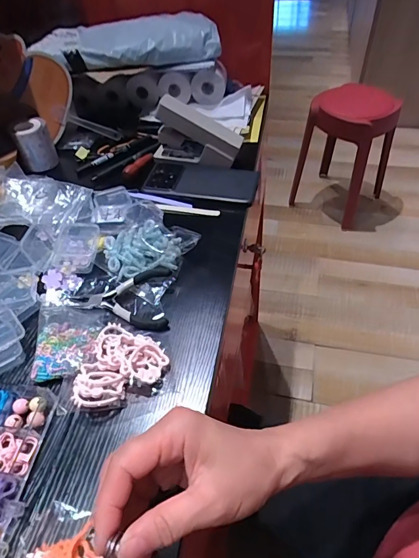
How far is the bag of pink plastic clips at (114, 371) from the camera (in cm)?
35.8
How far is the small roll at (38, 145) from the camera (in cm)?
59.7
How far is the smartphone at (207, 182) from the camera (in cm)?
56.3
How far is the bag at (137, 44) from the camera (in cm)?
62.5
